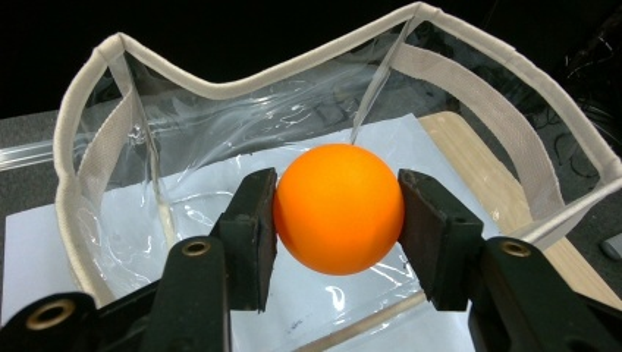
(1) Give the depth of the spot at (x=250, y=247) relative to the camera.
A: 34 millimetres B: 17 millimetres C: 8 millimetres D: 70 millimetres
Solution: D
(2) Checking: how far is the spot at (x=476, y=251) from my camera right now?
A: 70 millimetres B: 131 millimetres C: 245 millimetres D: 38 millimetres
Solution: A
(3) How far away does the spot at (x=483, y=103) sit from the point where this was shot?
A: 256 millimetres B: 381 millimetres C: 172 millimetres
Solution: A
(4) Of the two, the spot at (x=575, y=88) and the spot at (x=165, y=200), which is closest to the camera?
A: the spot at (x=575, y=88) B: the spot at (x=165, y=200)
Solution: B
